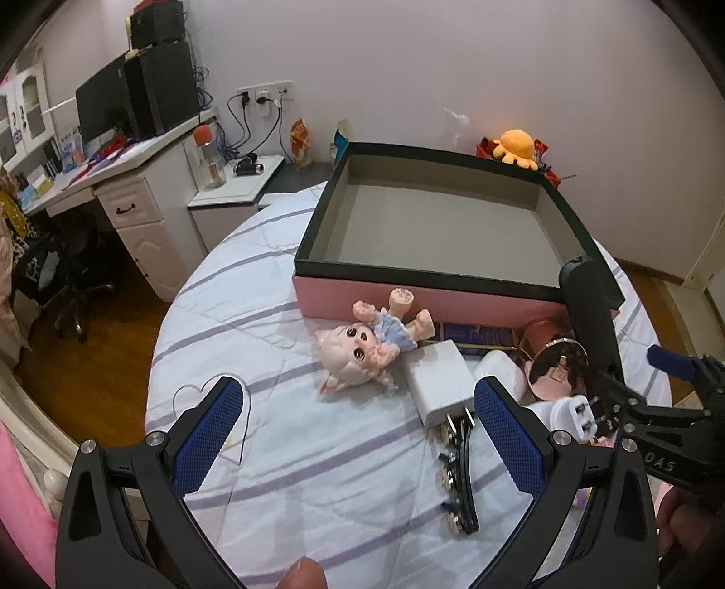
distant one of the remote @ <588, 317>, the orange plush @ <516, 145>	The orange plush.
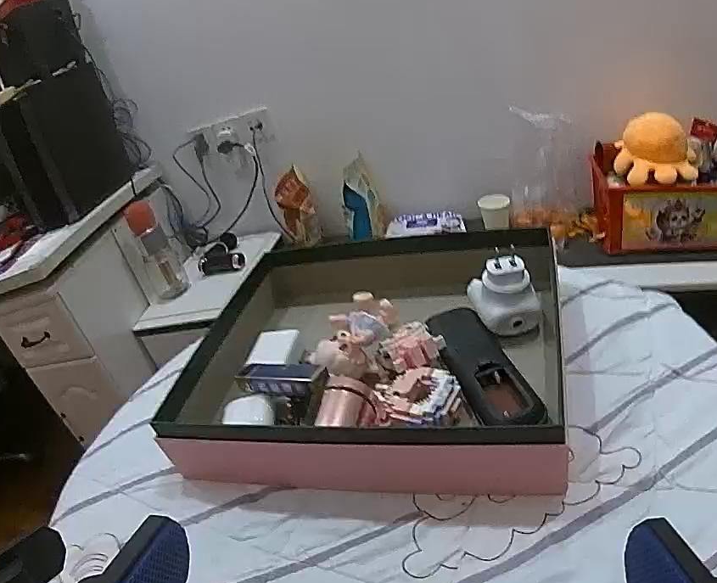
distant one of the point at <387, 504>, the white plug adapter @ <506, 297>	The white plug adapter @ <506, 297>.
